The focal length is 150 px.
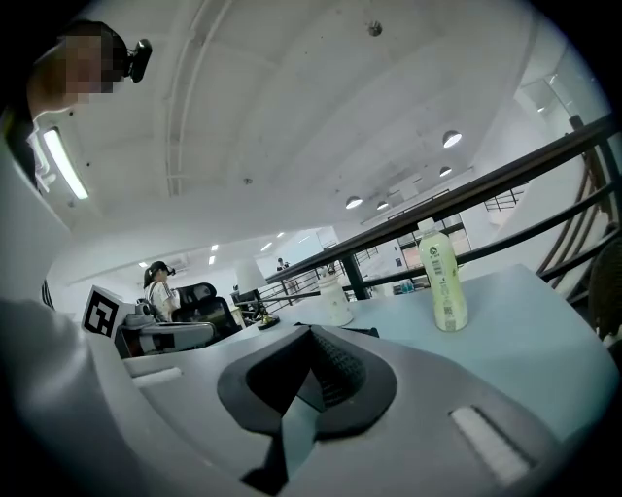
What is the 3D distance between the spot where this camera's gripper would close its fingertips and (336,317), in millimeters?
380

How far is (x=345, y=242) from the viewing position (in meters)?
0.71

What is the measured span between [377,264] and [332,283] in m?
5.69

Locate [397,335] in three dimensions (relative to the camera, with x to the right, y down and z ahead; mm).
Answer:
(199, 192, 285)

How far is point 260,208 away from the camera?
143.25 inches

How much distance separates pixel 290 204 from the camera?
421.1 centimetres

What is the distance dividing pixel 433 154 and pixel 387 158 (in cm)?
153.3

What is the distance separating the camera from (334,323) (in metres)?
0.45

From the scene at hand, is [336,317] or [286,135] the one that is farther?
[286,135]

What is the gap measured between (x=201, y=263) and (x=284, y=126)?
14.670ft

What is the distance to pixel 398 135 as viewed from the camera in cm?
298.4

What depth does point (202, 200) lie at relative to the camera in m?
2.75

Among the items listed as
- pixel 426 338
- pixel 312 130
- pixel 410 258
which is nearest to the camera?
pixel 426 338

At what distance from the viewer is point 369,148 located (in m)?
3.46

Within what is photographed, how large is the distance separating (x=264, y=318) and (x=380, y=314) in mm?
596

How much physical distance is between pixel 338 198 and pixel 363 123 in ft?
8.96

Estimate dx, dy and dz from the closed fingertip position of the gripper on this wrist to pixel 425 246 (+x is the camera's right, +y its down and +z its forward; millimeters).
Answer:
(214, -65, 120)

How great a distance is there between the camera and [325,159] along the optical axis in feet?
12.05

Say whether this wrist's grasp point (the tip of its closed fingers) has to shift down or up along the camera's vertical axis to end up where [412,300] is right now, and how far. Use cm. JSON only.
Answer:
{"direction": "down", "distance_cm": 10.0}

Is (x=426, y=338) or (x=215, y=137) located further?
(x=215, y=137)

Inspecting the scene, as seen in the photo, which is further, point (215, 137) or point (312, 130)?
point (312, 130)

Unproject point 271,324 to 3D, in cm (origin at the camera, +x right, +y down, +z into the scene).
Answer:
(-20.8, 38.5, 72.2)

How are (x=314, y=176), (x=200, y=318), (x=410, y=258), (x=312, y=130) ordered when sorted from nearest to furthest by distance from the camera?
(x=200, y=318) < (x=312, y=130) < (x=314, y=176) < (x=410, y=258)

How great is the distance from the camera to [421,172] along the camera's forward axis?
3909 millimetres

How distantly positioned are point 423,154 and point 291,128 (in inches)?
155.43

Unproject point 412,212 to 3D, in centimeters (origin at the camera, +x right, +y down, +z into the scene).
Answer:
(38.2, -15.2, 47.7)

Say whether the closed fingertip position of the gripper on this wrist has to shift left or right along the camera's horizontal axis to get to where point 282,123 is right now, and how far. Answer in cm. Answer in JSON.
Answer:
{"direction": "left", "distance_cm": 53.3}
